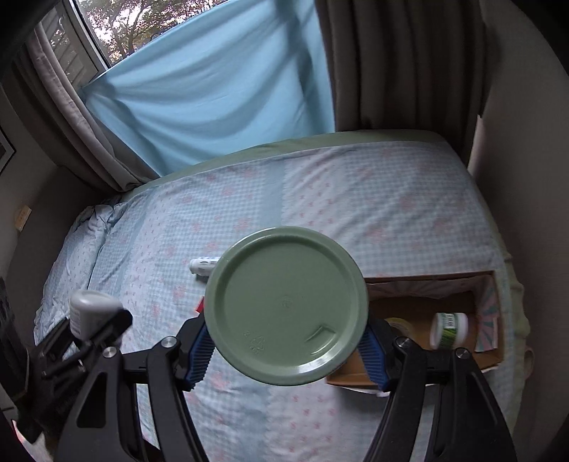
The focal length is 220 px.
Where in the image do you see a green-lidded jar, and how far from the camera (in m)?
(286, 307), 0.087 m

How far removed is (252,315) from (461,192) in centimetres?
62.4

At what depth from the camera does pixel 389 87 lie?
21.37 inches

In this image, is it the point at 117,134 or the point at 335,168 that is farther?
the point at 117,134

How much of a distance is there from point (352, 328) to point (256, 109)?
0.995m

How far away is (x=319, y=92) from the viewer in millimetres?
758

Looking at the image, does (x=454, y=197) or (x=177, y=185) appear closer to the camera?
(x=454, y=197)

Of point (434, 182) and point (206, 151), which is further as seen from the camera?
point (206, 151)

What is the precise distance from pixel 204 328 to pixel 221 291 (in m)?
0.019

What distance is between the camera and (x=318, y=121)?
0.879 meters

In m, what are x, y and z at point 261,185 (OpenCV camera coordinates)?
(-0.072, -0.170, 0.646)

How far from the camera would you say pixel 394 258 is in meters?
0.423

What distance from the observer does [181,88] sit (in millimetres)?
725

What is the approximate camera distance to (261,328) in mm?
85

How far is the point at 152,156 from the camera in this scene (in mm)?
1063

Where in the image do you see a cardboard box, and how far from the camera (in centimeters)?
[423, 284], 31.3 centimeters

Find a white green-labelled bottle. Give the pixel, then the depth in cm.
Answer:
[449, 331], 26.4 cm

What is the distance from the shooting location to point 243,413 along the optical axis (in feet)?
1.112

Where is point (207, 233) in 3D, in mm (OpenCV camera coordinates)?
(-227, -23, 612)

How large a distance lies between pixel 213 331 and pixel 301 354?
0.037 meters
